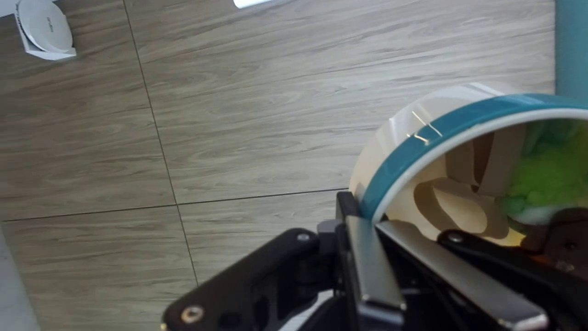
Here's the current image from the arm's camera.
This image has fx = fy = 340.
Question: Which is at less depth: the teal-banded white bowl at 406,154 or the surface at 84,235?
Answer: the teal-banded white bowl at 406,154

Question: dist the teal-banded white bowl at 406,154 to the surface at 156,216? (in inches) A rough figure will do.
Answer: 73 inches

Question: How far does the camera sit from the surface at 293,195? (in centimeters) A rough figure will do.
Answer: 156 centimeters

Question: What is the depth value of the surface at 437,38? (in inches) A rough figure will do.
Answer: 51 inches

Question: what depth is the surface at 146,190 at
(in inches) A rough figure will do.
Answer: 69 inches

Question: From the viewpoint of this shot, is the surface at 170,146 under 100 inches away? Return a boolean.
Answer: true

